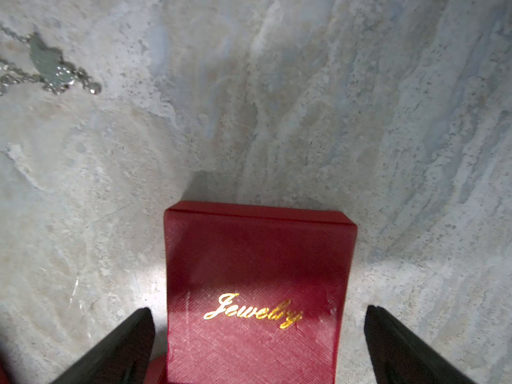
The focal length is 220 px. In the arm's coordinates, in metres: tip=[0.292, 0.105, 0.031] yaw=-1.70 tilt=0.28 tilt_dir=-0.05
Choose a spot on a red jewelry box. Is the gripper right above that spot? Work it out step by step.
Red jewelry box: pixel (259, 263)
Going straight down, the gripper lands at: (256, 321)
Offset right in the picture ≈ 0.001 m
Offset up in the picture ≈ 0.025 m
Picture right, in the arm's axes = (cos(yaw), sin(yaw)) = (cos(-1.70), sin(-1.70)) = (-0.129, -0.992)
Picture up, in the arm's axes = (-sin(yaw), cos(yaw)) = (0.992, -0.129)
Move = offset right × picture right + offset up × picture up = 0.001 × (-0.129, -0.992) + 0.025 × (0.992, -0.129) = (0.025, -0.004) m
Target = tip + move = (0.292, 0.105) + (0.025, -0.004) = (0.317, 0.101) m
Length of the move = √(0.025² + (-0.004)²) = 0.025 m
Lined up (within 0.02 m)? 0.025 ≥ 0.02, so no
